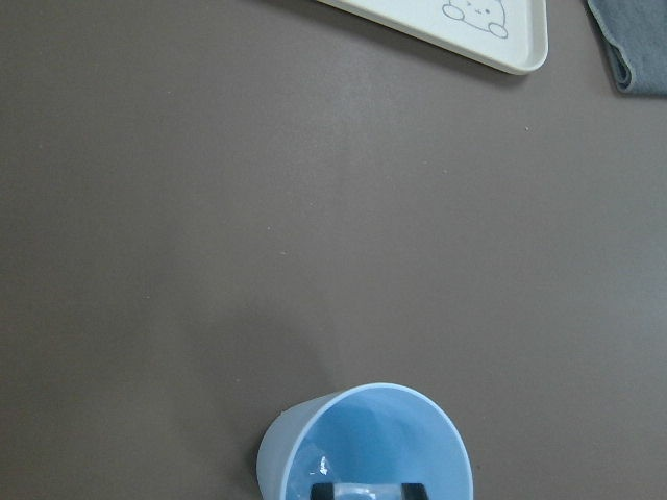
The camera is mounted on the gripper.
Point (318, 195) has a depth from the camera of 11 inches.
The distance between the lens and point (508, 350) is 12 inches.
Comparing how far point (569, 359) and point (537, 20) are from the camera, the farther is point (537, 20).
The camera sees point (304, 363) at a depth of 10 inches.
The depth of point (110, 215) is 9 inches.
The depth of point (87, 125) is 10 inches.
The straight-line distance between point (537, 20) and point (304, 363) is 13 inches.
